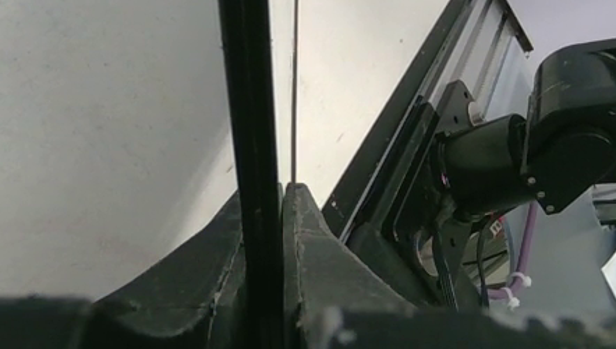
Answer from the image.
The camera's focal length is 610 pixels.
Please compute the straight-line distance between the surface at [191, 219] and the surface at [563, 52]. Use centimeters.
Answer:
About 26 centimetres.
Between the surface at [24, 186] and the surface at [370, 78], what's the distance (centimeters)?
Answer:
About 25 centimetres.
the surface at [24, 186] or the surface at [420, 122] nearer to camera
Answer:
The surface at [24, 186].
